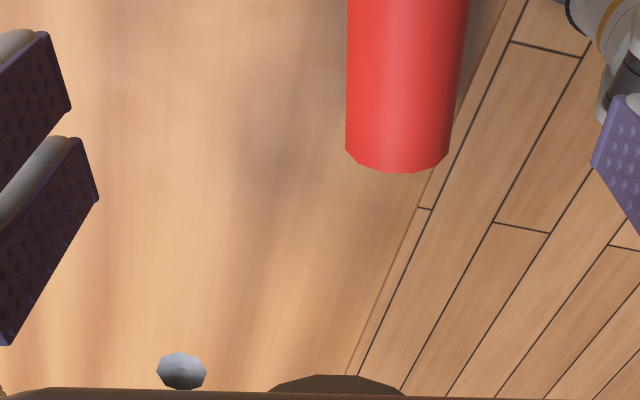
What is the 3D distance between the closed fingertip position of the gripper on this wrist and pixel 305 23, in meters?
0.051

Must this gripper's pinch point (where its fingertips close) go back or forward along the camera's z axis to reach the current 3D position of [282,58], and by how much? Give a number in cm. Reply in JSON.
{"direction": "forward", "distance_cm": 4.4}

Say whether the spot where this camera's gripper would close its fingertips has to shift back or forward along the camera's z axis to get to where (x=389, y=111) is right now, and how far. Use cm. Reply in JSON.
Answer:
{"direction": "forward", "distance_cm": 1.9}

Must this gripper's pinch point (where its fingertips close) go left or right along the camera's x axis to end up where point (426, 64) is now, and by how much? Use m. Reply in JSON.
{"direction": "right", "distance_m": 0.023}

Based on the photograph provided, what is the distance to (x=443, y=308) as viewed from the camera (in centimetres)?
134.2

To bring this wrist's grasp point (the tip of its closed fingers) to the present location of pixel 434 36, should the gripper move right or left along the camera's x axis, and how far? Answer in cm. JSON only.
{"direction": "right", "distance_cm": 2.4}

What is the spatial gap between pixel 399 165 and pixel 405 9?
0.044 metres

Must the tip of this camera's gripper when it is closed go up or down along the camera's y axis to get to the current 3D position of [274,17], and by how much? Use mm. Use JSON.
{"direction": "up", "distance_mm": 36}

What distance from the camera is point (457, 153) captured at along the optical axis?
3.519 feet

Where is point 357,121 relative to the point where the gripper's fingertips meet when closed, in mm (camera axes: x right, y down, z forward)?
(7, -5, 27)

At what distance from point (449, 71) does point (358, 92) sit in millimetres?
24

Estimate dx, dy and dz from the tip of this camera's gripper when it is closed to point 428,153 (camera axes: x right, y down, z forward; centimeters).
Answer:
(2.7, 0.4, 2.9)

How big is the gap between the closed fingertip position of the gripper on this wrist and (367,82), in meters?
0.024

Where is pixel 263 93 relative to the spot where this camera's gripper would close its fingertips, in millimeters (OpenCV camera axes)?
(-22, -17, 51)

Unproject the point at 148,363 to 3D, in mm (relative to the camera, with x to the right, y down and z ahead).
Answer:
(-83, 79, 274)

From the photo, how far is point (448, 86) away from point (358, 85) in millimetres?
24

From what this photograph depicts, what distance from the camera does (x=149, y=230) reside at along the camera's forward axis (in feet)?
0.725

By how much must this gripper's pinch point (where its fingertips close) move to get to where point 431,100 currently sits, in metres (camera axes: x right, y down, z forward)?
(0.026, -0.009, 0.018)

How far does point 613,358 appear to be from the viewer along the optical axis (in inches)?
56.69

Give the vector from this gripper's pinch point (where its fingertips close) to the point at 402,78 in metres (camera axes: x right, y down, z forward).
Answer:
(0.017, -0.013, 0.013)
